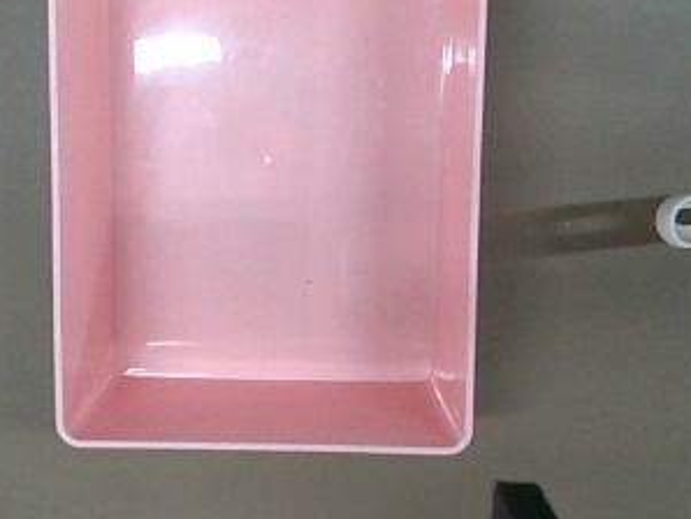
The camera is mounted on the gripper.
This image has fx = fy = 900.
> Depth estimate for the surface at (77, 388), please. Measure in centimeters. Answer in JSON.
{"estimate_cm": 52.9}
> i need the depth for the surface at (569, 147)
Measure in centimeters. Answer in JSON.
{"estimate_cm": 60.6}
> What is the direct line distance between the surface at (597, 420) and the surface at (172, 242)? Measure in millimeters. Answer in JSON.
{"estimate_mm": 316}
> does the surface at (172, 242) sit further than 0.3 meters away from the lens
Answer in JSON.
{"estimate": true}
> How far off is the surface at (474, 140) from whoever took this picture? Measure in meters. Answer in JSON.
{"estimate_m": 0.511}
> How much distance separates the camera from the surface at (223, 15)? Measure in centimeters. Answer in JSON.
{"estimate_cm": 57.6}
